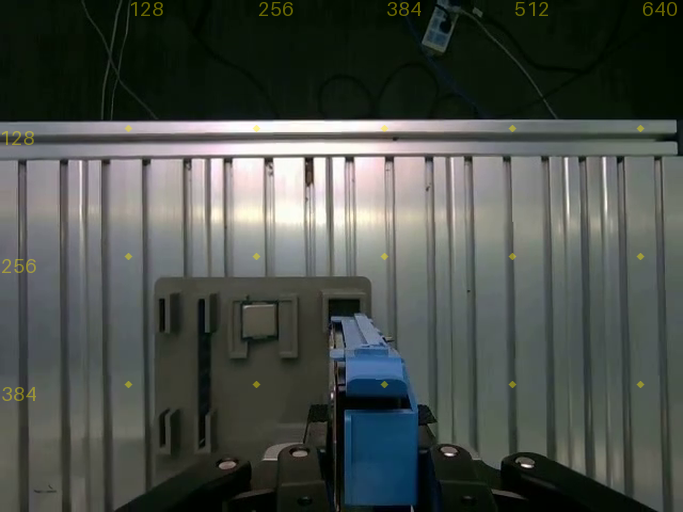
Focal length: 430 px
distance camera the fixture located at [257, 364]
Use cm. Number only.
41
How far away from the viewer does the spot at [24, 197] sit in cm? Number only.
41
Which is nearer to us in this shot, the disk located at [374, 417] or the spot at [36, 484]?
disk located at [374, 417]
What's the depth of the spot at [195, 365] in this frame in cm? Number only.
39
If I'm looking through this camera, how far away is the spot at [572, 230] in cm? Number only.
43
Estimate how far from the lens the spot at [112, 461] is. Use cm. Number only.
41
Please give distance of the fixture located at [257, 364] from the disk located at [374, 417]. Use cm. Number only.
30
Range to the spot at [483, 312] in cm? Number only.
42
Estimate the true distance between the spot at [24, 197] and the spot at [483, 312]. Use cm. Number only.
47
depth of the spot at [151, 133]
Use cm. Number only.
41
